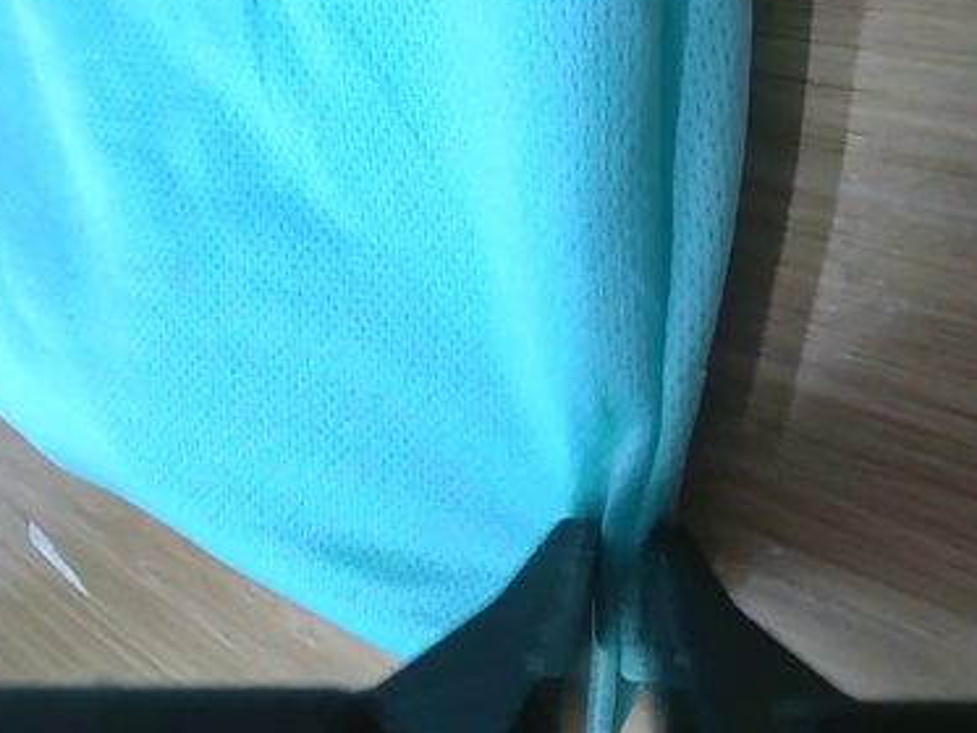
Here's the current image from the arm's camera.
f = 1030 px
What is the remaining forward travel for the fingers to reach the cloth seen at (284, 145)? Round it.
5cm from the fingertips.
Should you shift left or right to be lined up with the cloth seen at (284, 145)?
I'd say left.
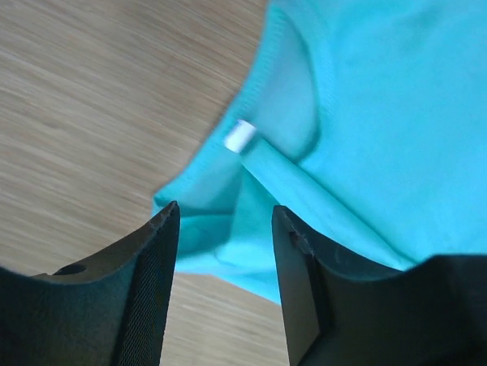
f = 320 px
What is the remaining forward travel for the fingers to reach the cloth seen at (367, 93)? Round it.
11cm from the fingertips.
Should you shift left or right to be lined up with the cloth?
I'd say right.
